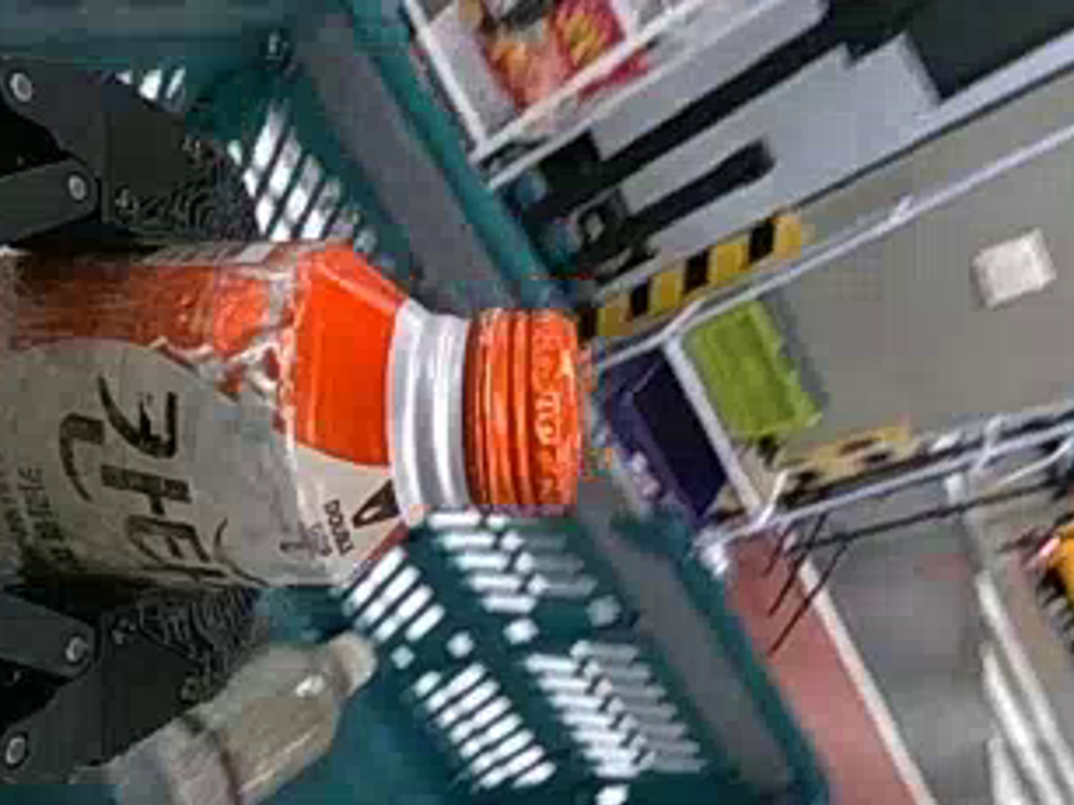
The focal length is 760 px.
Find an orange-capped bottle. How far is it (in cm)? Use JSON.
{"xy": [197, 411], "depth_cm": 13.1}
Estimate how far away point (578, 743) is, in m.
0.423
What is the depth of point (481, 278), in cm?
31.3
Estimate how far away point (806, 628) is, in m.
2.554
